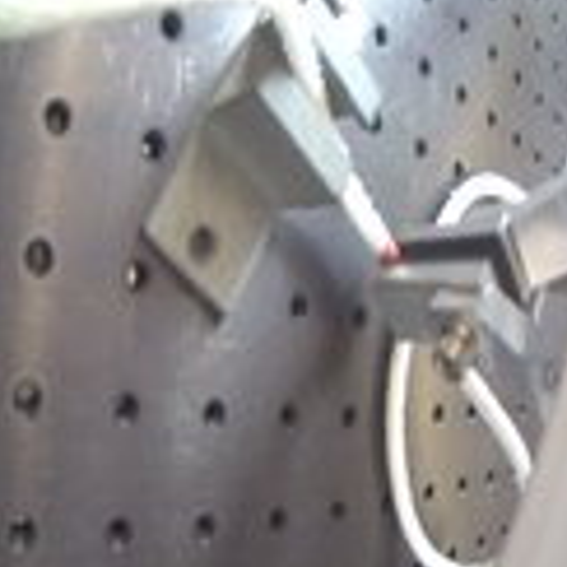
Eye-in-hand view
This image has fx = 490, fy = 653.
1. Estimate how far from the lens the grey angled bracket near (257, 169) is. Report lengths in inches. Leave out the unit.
4.8
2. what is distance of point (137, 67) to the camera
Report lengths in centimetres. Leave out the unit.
11.0
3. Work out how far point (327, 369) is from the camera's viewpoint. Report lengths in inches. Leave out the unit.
5.8
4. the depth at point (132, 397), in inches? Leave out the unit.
4.6
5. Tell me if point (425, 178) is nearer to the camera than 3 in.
no
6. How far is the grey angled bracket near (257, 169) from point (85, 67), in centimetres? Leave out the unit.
4.7
